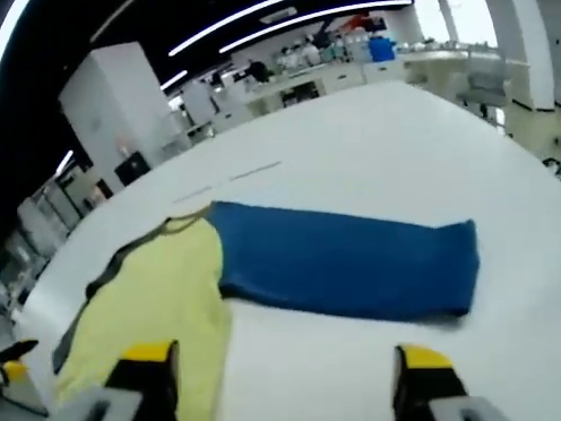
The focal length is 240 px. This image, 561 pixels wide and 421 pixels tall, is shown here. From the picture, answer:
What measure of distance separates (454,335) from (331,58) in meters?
5.905

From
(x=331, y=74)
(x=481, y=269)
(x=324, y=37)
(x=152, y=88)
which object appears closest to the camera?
(x=481, y=269)

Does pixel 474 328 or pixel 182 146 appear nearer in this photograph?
pixel 474 328

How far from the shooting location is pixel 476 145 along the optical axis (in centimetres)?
27.6

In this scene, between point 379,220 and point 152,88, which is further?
point 152,88

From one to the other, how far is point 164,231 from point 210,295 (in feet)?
0.855

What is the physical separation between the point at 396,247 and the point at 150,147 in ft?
9.978

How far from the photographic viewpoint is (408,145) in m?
0.347

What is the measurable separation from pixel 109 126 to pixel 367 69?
2991 mm

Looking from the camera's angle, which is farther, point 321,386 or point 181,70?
point 181,70

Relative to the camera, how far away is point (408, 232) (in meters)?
0.207

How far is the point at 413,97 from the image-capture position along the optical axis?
0.555 meters

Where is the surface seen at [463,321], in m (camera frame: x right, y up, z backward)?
(0.128, -0.074, -0.116)

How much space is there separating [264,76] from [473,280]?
562.8 cm

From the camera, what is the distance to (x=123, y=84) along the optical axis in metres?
2.237

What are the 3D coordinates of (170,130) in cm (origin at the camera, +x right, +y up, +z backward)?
(-134.0, 100.6, -258.4)

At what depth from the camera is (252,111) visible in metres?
2.408

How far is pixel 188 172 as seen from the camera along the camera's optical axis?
739 millimetres

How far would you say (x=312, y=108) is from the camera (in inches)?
30.70

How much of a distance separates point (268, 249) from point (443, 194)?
0.218 m

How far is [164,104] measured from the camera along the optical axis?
2.897 m

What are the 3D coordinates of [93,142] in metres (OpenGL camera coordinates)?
(-2.546, 1.020, -2.419)

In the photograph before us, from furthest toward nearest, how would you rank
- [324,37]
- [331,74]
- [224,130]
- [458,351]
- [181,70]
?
[181,70]
[324,37]
[224,130]
[331,74]
[458,351]
